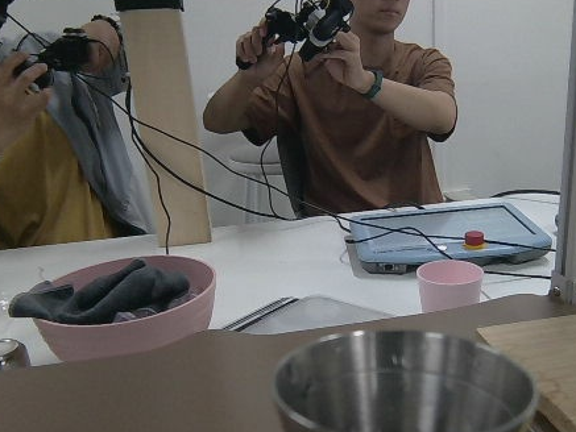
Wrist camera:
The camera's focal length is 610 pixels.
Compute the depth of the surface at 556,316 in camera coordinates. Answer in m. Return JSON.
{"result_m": 0.477}

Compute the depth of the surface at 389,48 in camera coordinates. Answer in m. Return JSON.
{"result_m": 1.595}

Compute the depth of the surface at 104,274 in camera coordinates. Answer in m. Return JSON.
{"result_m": 0.757}

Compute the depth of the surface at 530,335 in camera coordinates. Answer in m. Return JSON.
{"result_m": 0.453}

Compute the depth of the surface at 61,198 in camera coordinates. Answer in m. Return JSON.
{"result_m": 1.337}

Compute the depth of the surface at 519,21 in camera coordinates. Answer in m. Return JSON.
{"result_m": 2.441}

